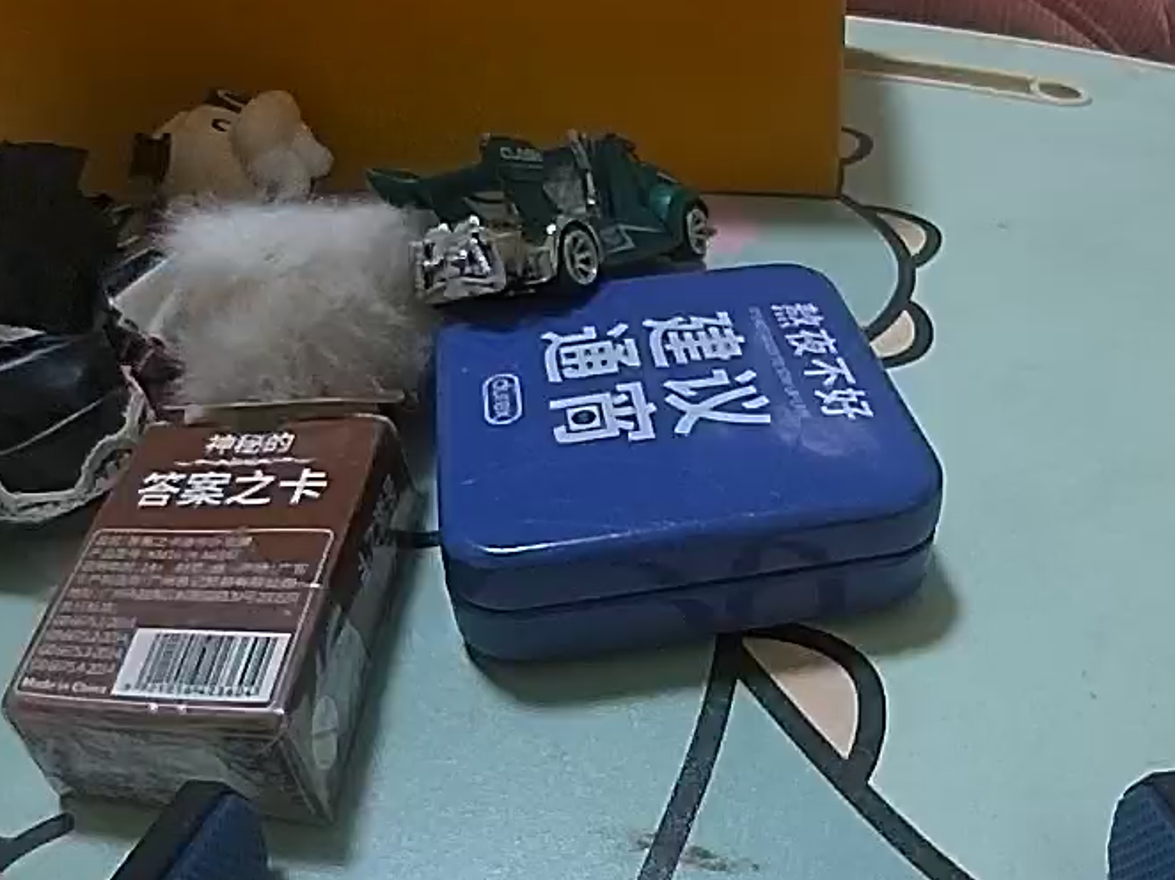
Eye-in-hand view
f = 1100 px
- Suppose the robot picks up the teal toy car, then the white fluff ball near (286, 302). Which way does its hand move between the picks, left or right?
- left
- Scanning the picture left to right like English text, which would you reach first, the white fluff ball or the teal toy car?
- the white fluff ball
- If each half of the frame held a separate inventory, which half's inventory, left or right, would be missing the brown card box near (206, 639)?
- right
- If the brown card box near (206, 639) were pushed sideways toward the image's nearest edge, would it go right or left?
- left
